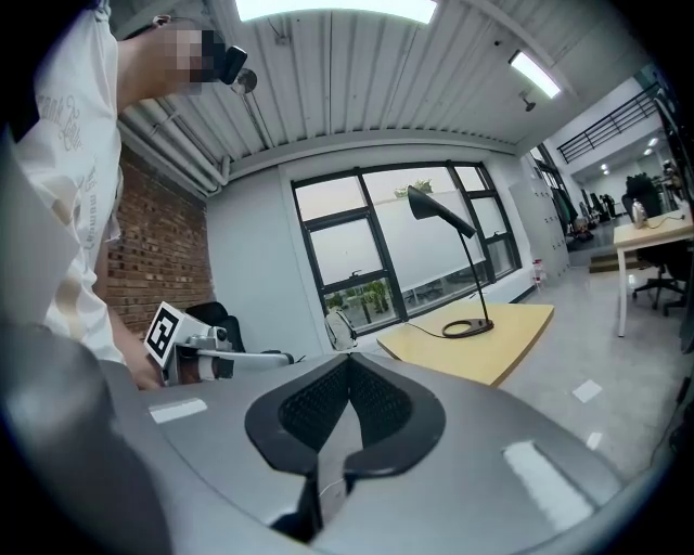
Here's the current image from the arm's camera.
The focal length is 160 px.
**From this vantage point, how far off is the surface at (500, 261) (m)? A rough figure will do.**
Somewhere near 2.3 m.

**How far off is the surface at (309, 309) from whoever took this picture (m)? A rough figure will do.**
It's 1.7 m away.

**The surface at (320, 328) is it farther from camera than the surface at (323, 234)?**
No

